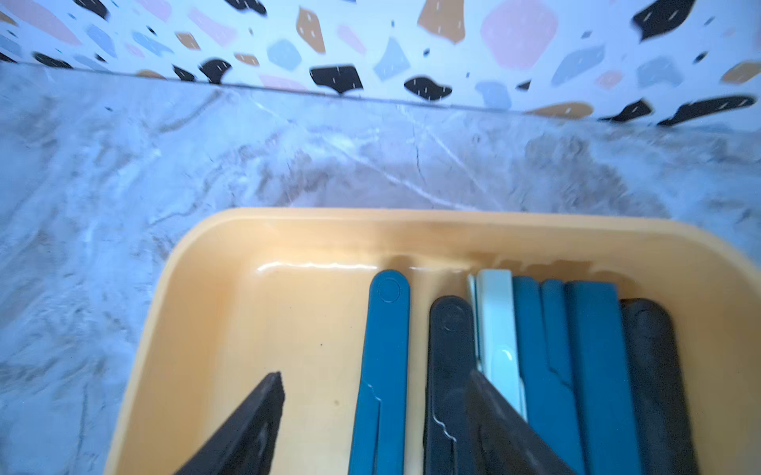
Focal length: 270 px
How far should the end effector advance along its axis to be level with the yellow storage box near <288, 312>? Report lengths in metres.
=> ~0.112 m
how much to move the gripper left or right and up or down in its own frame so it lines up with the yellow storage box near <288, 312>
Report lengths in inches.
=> left: 3.0 in / down: 2.6 in
